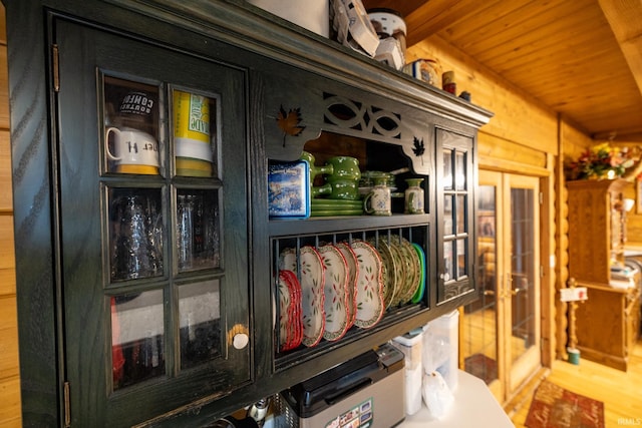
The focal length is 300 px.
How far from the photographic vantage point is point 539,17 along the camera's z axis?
1.43 meters

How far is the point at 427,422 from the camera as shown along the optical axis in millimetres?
1119

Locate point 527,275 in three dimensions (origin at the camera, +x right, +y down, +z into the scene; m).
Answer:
(1.89, 0.56, 2.70)

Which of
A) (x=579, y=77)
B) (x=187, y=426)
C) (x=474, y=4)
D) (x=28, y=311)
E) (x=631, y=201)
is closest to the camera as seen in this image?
(x=28, y=311)

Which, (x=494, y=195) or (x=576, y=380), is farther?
(x=576, y=380)

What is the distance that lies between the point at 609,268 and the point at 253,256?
3.83m

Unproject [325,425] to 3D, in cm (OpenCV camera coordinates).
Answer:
(1, 59, 82)

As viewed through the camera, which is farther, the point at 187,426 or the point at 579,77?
the point at 579,77

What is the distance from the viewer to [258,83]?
0.63 meters

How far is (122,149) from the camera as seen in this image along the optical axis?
51 centimetres

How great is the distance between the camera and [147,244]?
0.54 meters

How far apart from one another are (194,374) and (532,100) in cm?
307

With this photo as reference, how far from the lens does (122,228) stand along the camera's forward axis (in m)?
0.52

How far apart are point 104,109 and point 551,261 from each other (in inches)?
139

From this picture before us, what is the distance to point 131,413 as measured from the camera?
0.50 metres

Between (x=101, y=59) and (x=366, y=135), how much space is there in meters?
0.61

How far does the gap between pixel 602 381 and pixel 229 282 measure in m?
3.73

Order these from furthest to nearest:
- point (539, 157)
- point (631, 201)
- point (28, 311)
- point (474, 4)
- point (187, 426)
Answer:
1. point (631, 201)
2. point (539, 157)
3. point (474, 4)
4. point (187, 426)
5. point (28, 311)

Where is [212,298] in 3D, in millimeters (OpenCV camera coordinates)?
(-217, 168, 589)

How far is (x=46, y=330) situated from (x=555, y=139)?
375 cm

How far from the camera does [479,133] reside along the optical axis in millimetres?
1912

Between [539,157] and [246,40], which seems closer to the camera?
[246,40]

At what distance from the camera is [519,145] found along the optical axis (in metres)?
2.38
